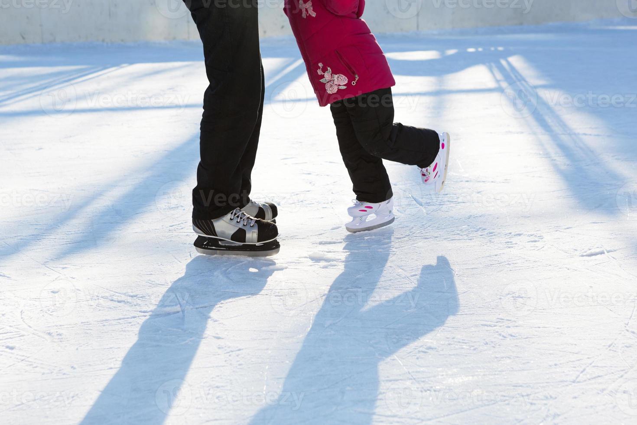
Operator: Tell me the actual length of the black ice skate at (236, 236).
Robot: I'd say 0.27 meters.
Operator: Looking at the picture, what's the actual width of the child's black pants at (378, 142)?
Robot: That'd be about 0.31 meters.
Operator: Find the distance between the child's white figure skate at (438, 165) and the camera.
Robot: 3.57 meters, roughly.
